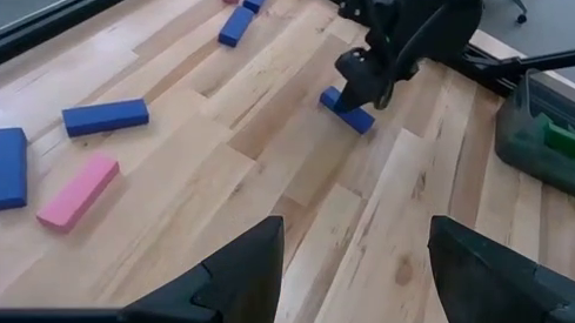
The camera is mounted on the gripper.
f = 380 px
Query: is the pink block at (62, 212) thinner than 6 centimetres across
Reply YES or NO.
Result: YES
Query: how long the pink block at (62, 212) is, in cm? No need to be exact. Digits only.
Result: 8
